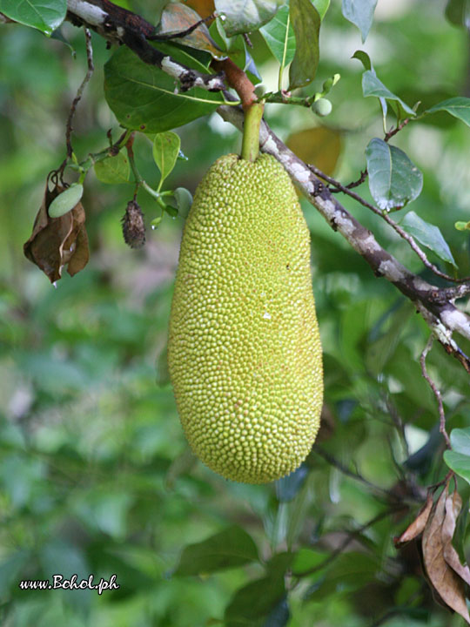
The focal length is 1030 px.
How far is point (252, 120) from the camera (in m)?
1.11
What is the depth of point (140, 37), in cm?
107.9
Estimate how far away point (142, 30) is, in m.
1.08
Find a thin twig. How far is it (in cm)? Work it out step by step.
Position in the image: (77, 99)
Edge pixels: (60, 174), (88, 30)
Span in the image = √((88 - 60)² + (174 - 30)²) = 147 px
True span ≈ 16.1 cm
Depth = focal length · true span / span in the image = 1030 · 16.1 / 147 = 112.8 cm
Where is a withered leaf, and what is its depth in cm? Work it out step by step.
Position in the image: (58, 239)
Edge pixels: (57, 185), (58, 279)
Span in the image = √((58 - 57)² + (279 - 185)²) = 94 px
True span ≈ 10.3 cm
Depth = focal length · true span / span in the image = 1030 · 10.3 / 94 = 112.9 cm
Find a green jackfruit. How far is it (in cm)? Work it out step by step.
Position in the image: (246, 324)
Edge pixels: (238, 157), (251, 481)
Span in the image = √((251 - 238)² + (481 - 157)²) = 324 px
True span ≈ 34.7 cm
Depth = focal length · true span / span in the image = 1030 · 34.7 / 324 = 110.3 cm
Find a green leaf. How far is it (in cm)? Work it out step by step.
Position in the image: (153, 92)
Edge pixels: (104, 79), (215, 109)
Span in the image = √((215 - 104)² + (109 - 79)²) = 115 px
True span ≈ 12.3 cm
Depth = focal length · true span / span in the image = 1030 · 12.3 / 115 = 110.2 cm
